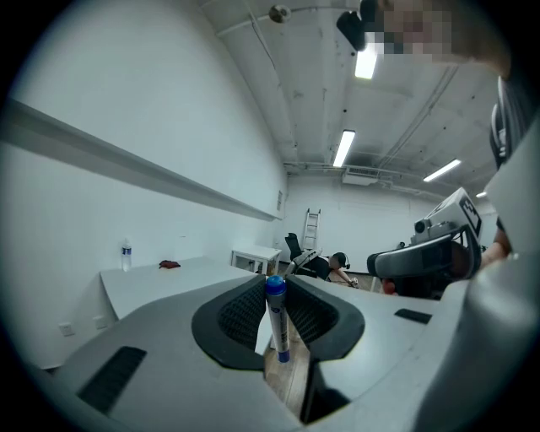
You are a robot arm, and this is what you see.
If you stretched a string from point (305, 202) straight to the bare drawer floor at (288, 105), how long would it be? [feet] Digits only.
not visible

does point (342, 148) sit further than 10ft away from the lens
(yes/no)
no

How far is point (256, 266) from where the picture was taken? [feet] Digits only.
7.2

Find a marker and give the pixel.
(277, 320)

